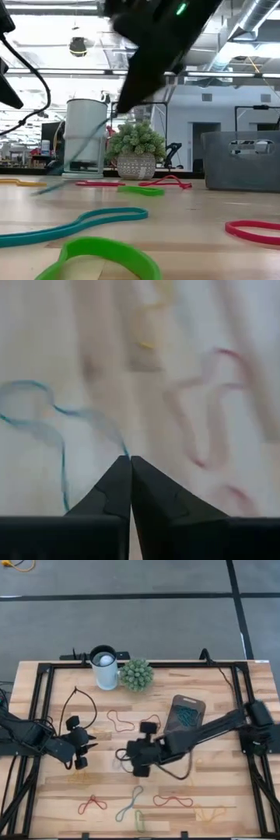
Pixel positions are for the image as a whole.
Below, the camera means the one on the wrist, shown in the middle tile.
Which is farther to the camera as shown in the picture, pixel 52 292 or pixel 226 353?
pixel 226 353

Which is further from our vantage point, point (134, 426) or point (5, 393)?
point (134, 426)

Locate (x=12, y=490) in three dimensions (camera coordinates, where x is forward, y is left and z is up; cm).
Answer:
(17.3, 9.2, -5.1)

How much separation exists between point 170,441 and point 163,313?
142 mm

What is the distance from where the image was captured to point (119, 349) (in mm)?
244

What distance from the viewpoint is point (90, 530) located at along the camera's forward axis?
3.5 centimetres

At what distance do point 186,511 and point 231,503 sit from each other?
0.657ft

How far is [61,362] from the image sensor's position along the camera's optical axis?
0.218 m

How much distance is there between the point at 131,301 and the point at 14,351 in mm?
134

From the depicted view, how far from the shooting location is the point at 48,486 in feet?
0.601

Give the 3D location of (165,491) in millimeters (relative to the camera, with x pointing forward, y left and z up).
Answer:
(74, -7, -20)

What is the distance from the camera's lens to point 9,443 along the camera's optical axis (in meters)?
0.181

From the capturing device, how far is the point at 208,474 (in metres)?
0.241

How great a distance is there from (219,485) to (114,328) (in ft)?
0.590

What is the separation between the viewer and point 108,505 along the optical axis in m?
0.064

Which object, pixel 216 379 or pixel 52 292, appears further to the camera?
pixel 216 379

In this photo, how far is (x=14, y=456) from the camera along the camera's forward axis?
0.589 ft
